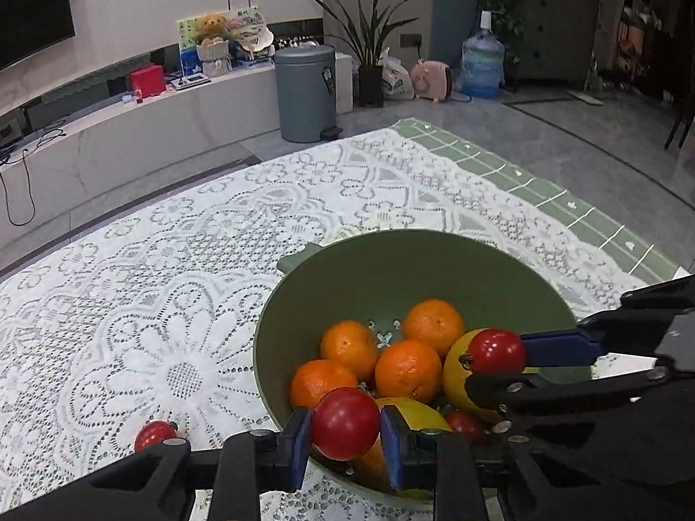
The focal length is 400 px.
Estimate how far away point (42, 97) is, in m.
1.11
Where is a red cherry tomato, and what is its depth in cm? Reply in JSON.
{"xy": [346, 418], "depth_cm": 14.6}
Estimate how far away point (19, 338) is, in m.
0.32
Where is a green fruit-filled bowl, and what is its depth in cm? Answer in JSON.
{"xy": [367, 279], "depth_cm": 29.4}
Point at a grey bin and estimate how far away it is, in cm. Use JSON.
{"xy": [305, 70], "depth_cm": 131.4}
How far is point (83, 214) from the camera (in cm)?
127.4
